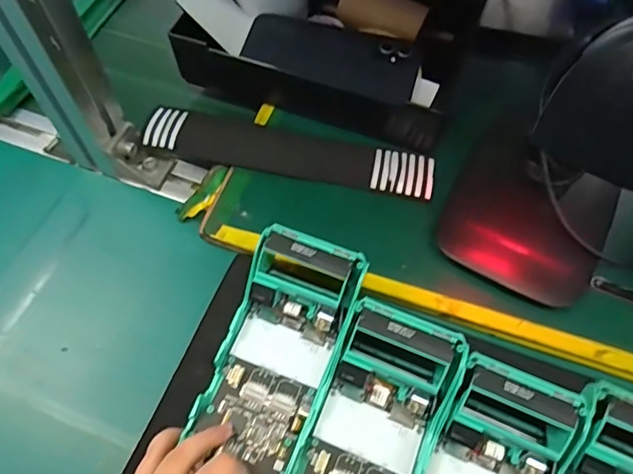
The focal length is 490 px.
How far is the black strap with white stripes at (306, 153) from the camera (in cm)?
43.2
